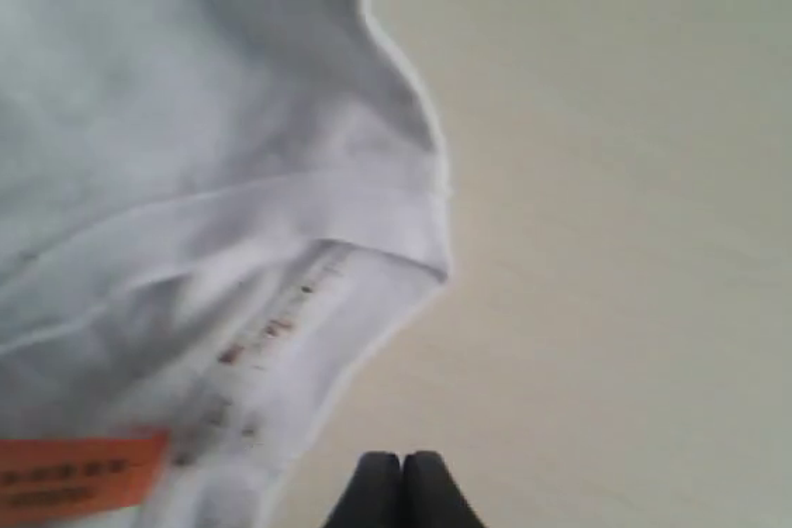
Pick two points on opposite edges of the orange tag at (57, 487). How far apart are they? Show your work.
True span ≈ 1.7 cm
Edges: (56, 441), (59, 519)
Span in pixels = √((59 − 56)² + (519 − 441)²) = 78 px
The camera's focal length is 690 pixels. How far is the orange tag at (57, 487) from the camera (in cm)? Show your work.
Depth = focal length × true span ÷ span in pixels = 690 × 1.7 ÷ 78 = 15.0 cm
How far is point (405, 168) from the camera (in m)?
0.17
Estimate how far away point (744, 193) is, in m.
0.19
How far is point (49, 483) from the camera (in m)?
0.15
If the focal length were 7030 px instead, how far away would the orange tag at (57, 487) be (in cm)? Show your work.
Depth = focal length × true span ÷ span in pixels = 7030 × 1.7 ÷ 78 = 153.2 cm
